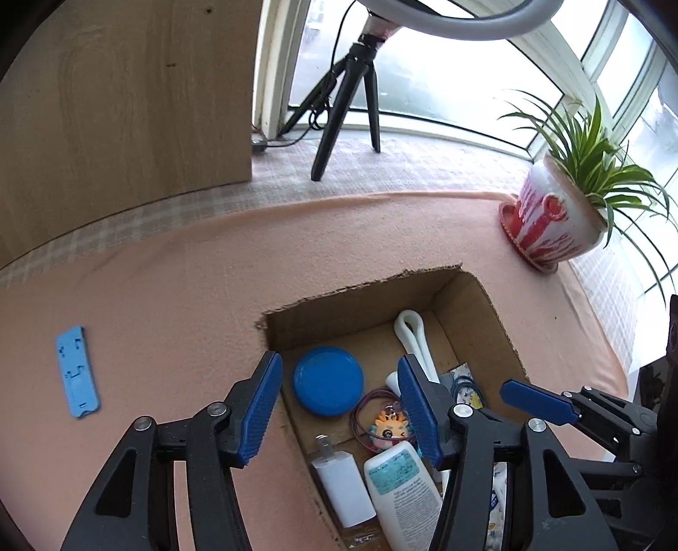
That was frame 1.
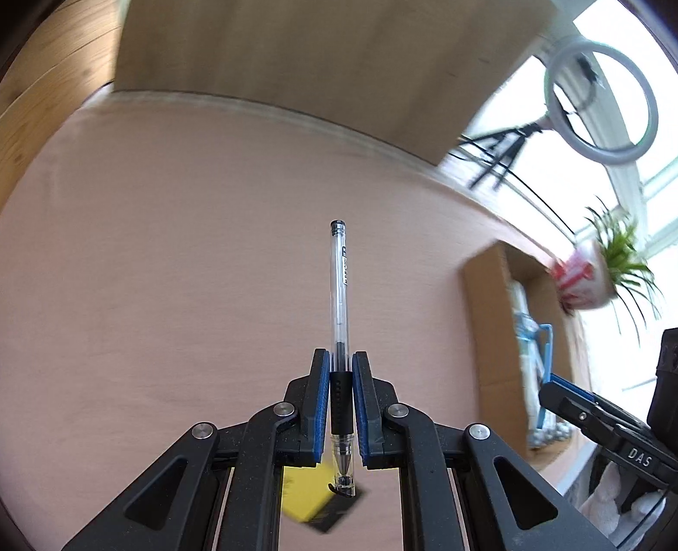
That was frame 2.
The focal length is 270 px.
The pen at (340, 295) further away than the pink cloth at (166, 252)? No.
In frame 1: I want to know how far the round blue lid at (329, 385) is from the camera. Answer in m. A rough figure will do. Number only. 0.18
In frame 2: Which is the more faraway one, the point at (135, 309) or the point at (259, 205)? point at (259, 205)
